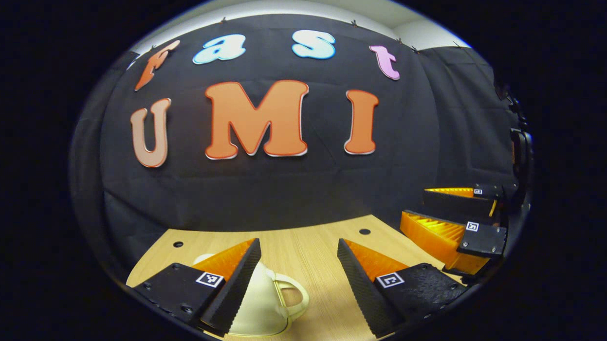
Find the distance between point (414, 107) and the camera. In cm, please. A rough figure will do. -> 71 centimetres.
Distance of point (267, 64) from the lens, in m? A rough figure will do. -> Maybe 0.47 metres.
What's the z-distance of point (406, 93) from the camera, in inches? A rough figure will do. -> I'd estimate 26 inches.
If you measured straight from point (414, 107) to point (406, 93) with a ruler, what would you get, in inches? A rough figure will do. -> They're about 4 inches apart.
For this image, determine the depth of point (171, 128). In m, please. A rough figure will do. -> That's 0.43 metres.
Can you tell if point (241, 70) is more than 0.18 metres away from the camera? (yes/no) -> yes
